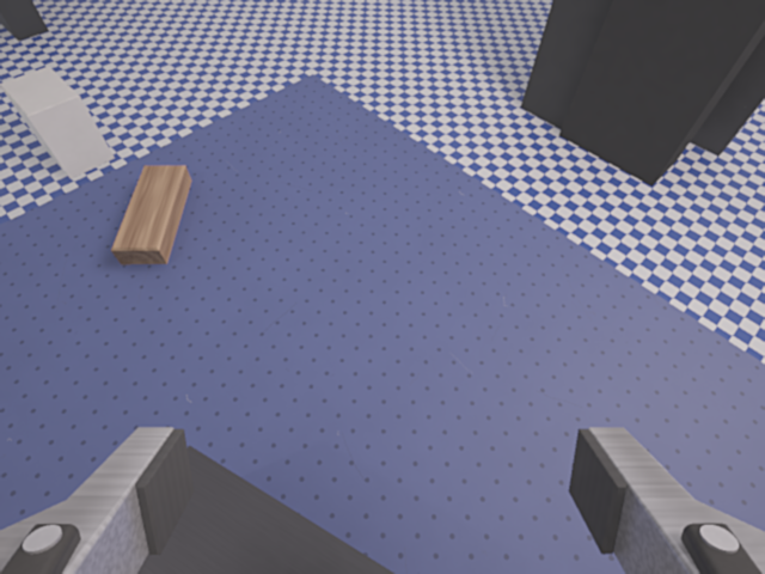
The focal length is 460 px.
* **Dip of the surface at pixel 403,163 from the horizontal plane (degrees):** 0
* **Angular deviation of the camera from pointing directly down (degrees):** 35
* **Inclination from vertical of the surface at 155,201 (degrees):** 90
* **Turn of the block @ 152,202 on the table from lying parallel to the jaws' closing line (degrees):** 88
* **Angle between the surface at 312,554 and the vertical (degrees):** 90
